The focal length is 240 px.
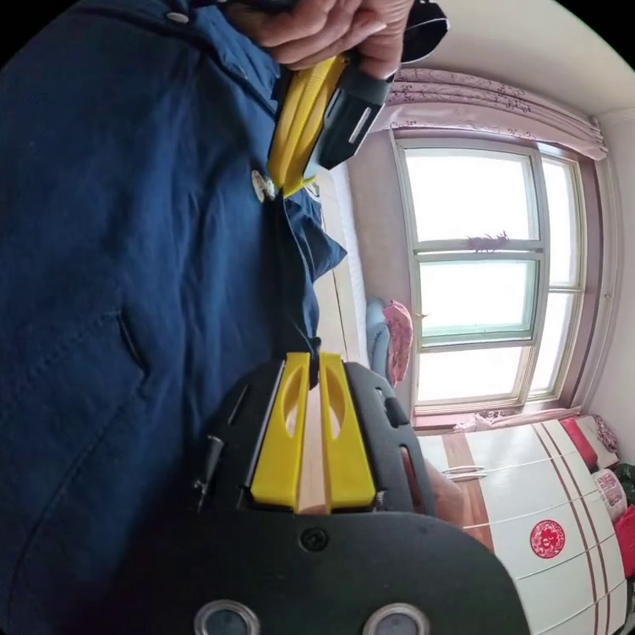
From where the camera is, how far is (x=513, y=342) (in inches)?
147.45

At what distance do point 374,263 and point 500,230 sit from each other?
2.391 metres

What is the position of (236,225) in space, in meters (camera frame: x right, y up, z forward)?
(-0.116, 0.137, 0.327)

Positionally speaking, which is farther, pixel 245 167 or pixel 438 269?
pixel 438 269

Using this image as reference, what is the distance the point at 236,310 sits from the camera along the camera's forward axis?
0.316 m

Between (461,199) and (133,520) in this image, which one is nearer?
(133,520)

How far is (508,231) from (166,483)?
5.009 m

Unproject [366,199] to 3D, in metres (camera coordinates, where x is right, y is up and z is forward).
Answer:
(0.723, 1.791, 3.359)

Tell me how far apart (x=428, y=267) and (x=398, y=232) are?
84.0 centimetres

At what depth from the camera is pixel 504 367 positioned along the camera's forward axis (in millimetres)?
4056

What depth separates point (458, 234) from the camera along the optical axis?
3544 millimetres

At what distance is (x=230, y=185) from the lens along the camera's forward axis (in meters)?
0.317

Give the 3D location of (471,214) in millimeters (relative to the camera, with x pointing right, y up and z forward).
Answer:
(2536, 1819, 3373)

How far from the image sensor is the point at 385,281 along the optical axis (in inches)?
147.42

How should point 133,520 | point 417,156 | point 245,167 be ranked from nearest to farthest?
point 133,520
point 245,167
point 417,156

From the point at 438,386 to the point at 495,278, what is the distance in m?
2.429

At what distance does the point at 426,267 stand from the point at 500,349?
231.1 cm

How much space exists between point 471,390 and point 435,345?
1.579 meters

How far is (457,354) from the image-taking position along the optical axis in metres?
4.109

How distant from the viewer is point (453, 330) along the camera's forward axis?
4.149 meters

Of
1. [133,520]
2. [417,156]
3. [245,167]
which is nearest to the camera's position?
[133,520]

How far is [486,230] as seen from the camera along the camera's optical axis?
3.403 metres
